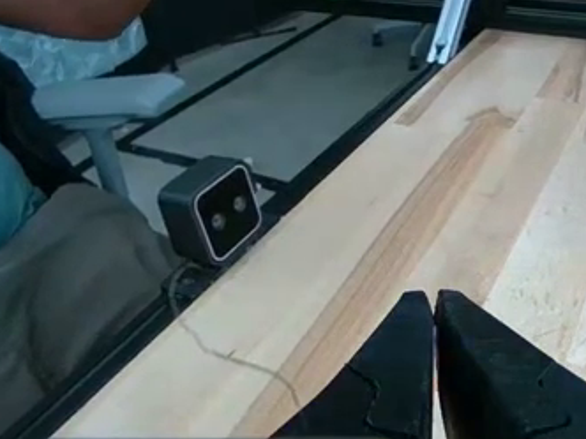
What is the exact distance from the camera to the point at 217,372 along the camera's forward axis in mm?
276

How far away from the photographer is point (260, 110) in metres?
2.573

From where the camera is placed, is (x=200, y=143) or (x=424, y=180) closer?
(x=424, y=180)

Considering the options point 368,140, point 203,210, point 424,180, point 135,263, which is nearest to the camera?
point 203,210

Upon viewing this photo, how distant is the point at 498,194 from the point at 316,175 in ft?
0.407

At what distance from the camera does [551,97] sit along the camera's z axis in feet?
1.484

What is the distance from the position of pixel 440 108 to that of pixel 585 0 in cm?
25.9

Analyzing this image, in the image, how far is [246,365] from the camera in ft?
0.907

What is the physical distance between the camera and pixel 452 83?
499 mm

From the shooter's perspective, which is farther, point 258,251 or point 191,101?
point 191,101

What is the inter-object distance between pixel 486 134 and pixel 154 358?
27.8cm

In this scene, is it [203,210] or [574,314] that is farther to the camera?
[203,210]

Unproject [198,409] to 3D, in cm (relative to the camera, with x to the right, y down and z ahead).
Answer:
(-4.0, 8.4, 26.2)

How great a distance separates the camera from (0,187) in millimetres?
658

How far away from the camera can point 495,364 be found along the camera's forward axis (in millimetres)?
72

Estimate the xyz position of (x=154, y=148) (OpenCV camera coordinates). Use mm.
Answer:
(-543, -283, 2448)

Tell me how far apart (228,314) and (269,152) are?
1.984 m

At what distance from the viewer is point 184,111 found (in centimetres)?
268.6

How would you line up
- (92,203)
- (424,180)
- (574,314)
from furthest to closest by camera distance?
(92,203) > (424,180) > (574,314)

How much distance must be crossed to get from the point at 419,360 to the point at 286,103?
2.587 meters

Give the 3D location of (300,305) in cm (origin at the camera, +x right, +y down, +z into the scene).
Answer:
(0.5, 4.5, 30.2)

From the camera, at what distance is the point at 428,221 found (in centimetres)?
34.3

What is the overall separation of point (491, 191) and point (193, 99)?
99.48 inches
